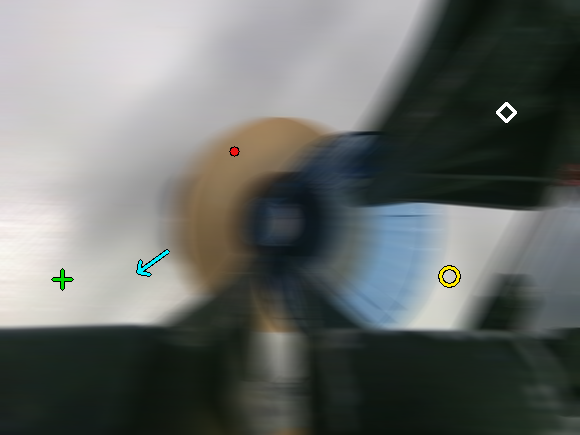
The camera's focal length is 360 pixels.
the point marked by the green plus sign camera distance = 22 cm
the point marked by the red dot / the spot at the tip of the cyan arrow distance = 12 cm
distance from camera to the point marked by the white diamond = 10 cm
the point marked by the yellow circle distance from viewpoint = 42 cm
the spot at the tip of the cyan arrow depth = 25 cm
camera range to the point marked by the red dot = 18 cm
